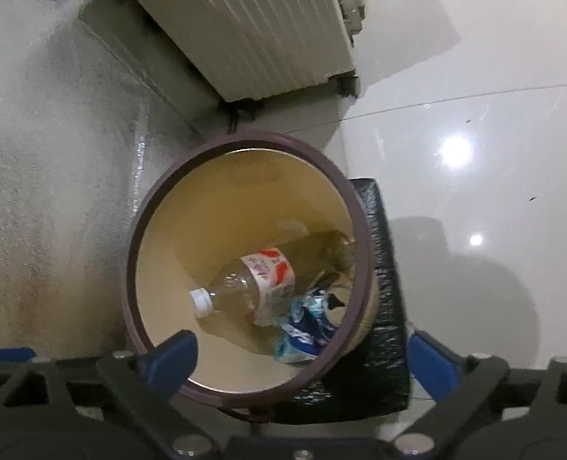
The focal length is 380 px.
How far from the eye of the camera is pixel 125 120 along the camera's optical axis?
568mm

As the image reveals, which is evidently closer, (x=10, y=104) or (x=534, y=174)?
(x=10, y=104)

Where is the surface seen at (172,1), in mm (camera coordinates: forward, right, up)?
(600, -215, 433)

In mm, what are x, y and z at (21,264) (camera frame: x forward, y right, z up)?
(347, -294, -36)

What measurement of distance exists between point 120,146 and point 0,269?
0.959 feet

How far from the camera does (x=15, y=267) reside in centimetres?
33.9

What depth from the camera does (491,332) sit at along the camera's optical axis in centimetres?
65.9

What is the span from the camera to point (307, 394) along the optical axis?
51.3cm

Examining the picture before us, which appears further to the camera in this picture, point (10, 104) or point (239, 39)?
point (239, 39)

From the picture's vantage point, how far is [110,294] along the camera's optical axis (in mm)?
480

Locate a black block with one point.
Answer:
[386,297]

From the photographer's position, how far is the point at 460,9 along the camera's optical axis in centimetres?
87.2

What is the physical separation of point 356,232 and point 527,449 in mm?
245

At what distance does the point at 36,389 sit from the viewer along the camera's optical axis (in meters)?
0.072

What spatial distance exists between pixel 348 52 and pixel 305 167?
0.568m

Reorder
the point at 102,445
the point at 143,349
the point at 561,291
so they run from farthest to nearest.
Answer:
1. the point at 561,291
2. the point at 143,349
3. the point at 102,445

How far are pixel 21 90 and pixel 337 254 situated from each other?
1.532ft

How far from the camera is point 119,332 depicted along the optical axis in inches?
18.96
